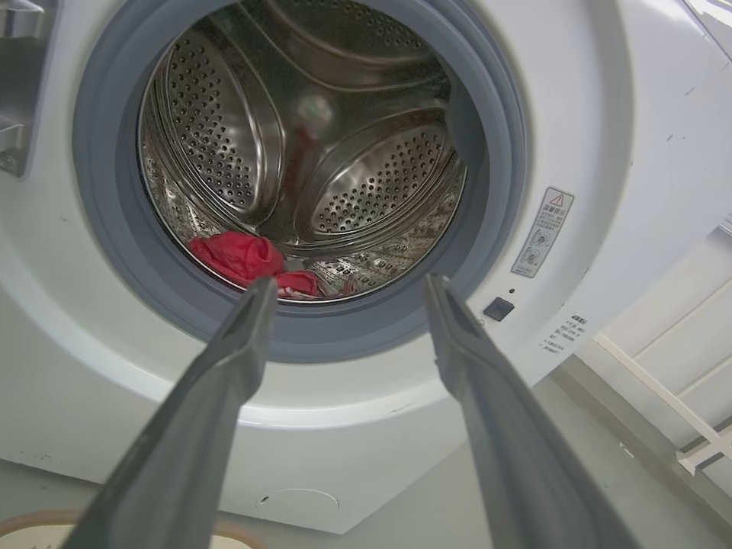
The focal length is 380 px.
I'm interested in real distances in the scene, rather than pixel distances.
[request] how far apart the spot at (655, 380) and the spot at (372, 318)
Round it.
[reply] Around 228 cm.
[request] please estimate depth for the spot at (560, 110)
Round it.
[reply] Around 26 cm.
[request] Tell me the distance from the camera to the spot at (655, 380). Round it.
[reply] Around 200 cm.
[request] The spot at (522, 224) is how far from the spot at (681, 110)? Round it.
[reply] Around 13 cm.
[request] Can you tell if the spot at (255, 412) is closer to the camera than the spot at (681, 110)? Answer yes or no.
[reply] No.
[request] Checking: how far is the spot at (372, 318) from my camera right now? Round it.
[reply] Around 39 cm.
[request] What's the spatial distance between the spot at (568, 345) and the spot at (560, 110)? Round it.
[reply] Around 23 cm.
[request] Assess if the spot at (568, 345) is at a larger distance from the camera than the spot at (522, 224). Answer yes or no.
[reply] Yes.
